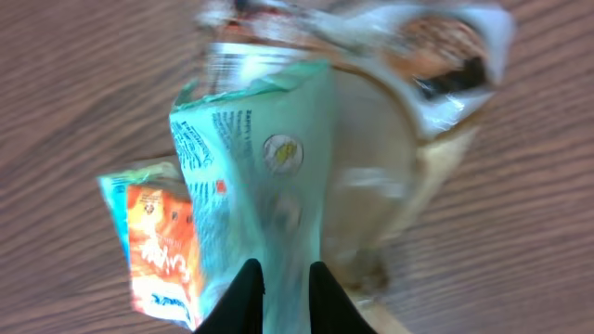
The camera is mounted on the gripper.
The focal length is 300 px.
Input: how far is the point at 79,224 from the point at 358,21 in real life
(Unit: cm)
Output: Approx. 22.9 cm.
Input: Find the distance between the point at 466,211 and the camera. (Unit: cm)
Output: Approx. 19.5 cm.
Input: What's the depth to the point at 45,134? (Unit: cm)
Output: Approx. 19.6 cm.
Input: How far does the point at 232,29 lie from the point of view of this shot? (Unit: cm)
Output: Approx. 17.4 cm.
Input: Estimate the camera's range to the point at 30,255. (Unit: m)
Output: Approx. 0.220 m.
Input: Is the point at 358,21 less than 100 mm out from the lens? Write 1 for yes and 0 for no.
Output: 0
